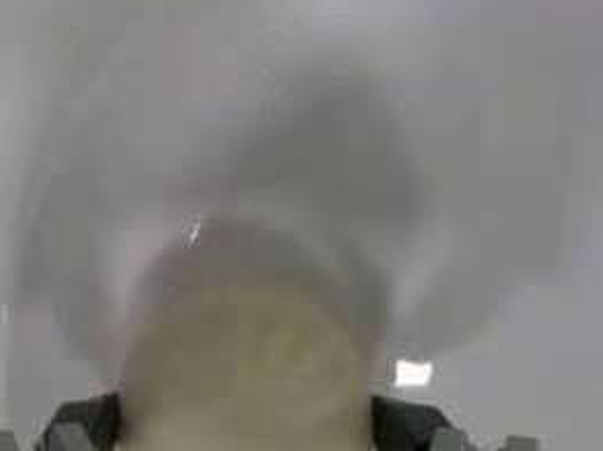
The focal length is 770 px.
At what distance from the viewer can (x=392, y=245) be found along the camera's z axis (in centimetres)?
25.1

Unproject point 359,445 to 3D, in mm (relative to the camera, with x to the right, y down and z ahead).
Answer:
(17, 65, 231)

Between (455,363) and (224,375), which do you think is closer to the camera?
(224,375)

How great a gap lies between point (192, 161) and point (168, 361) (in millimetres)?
62

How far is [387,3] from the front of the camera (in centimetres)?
24.0

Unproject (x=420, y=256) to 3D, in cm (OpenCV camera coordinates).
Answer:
(3.7, 1.0, 25.1)

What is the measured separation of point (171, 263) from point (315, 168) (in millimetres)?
55

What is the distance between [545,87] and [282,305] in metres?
0.105

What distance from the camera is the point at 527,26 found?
24.5cm

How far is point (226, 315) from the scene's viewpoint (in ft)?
0.760

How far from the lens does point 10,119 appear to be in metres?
0.241

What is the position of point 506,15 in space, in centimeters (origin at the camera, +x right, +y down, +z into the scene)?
(6.1, -6.4, 24.4)

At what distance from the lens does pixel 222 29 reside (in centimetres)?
23.2

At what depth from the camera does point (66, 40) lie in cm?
24.2

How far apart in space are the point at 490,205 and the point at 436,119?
0.032 metres

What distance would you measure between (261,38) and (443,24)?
56 mm

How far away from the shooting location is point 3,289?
24.2 centimetres

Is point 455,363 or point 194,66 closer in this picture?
point 194,66

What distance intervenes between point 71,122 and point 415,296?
0.396ft

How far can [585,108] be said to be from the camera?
0.819 ft

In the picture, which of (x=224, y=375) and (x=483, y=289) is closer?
(x=224, y=375)
